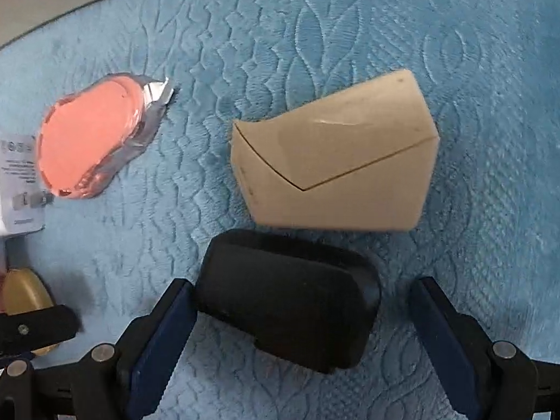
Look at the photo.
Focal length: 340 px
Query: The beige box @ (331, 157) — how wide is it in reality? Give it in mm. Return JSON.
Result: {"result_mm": 40}
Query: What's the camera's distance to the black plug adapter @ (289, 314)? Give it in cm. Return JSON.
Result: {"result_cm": 10}
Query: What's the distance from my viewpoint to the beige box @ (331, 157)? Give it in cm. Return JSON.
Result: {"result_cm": 9}
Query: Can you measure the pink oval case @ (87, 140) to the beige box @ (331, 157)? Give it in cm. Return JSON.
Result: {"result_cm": 10}
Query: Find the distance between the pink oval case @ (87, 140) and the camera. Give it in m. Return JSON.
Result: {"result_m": 0.12}
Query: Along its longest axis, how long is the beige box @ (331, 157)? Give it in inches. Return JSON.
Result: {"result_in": 2}
